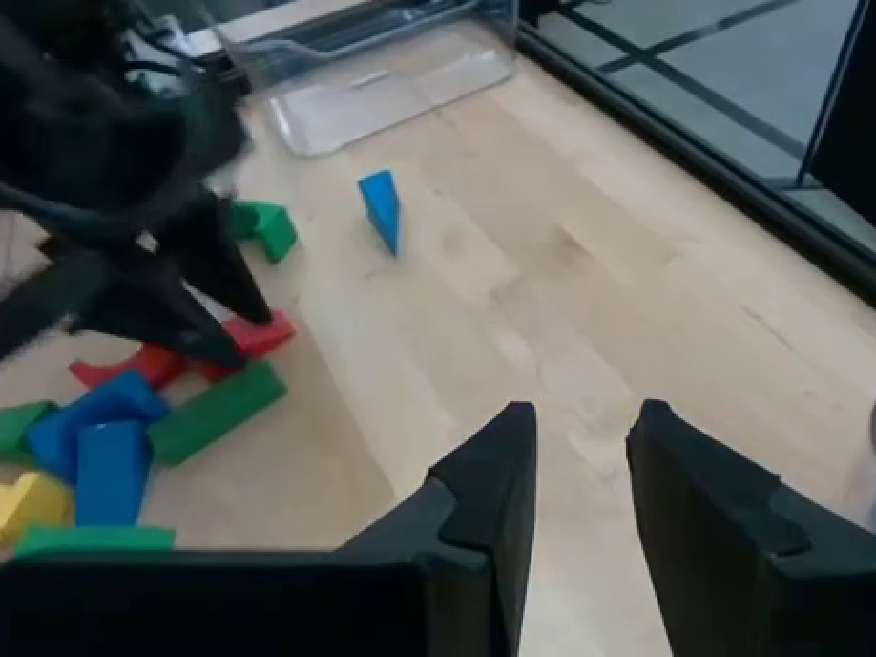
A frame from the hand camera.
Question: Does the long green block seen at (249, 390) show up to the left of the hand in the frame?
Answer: yes

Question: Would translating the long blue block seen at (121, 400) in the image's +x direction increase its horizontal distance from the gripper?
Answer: no

